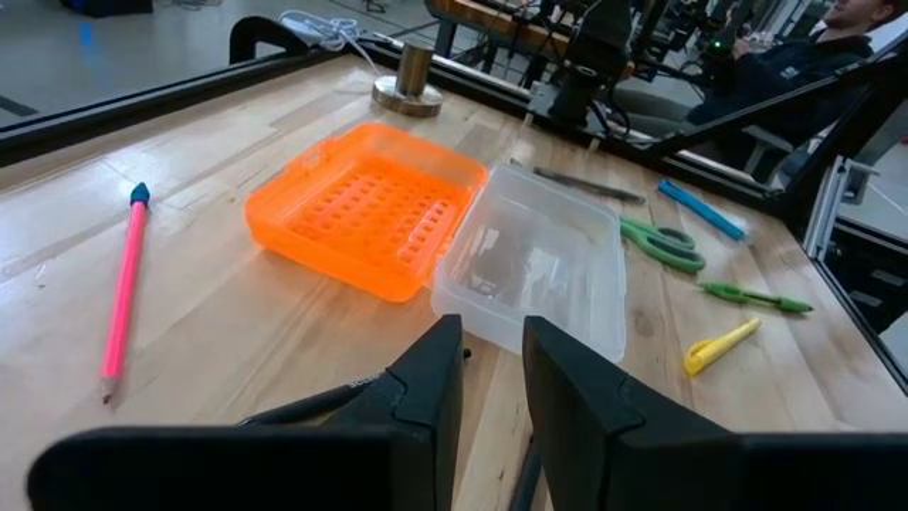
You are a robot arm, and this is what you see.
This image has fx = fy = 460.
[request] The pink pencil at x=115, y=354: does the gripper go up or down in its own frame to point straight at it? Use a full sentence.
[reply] To aim directly at the pink pencil at x=115, y=354, the end effector must shift, in its own frame, down.
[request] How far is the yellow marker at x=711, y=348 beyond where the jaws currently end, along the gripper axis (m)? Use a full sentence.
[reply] For the fingertips to be even with the yellow marker at x=711, y=348, the arm must advance 0.223 m.
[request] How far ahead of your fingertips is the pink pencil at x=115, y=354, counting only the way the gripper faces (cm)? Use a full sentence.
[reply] The approach depth from the fingertips to the pink pencil at x=115, y=354 is about 9.8 cm.
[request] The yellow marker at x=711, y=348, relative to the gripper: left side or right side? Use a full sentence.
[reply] To bring the tool in line with the yellow marker at x=711, y=348, nudge it right.
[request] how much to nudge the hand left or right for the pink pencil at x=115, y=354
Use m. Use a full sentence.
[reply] The left-right offset of the pink pencil at x=115, y=354 with respect to the end effector is 0.180 m to the left.
